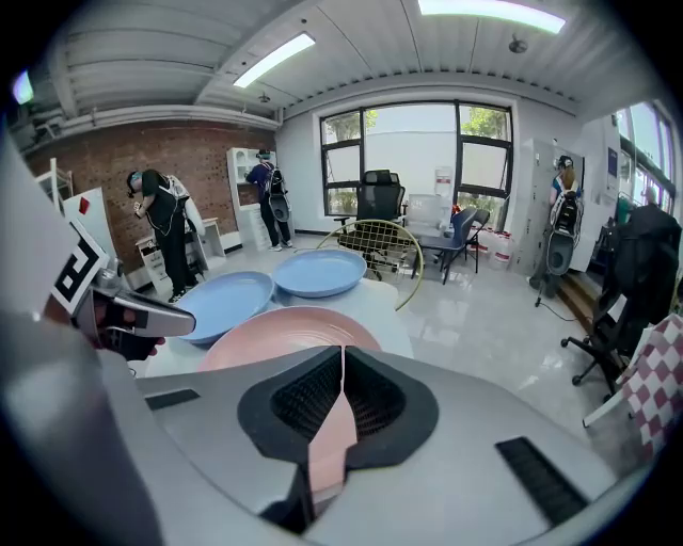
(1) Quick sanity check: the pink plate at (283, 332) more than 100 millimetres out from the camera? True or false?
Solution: True
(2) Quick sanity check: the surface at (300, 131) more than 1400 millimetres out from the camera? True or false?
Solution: True
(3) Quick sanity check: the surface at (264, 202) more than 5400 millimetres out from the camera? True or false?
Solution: False
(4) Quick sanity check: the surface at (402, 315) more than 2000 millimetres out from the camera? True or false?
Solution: False
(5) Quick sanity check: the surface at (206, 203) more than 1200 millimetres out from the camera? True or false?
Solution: True
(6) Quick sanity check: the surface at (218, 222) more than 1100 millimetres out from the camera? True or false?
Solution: True
